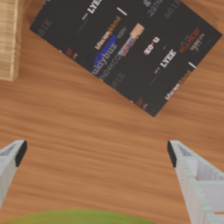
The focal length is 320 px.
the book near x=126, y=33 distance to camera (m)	0.429
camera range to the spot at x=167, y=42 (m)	0.433
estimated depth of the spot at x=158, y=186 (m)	0.529
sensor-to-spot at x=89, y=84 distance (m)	0.470
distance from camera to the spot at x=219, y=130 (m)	0.494
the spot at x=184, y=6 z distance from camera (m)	0.417
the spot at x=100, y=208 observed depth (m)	0.544
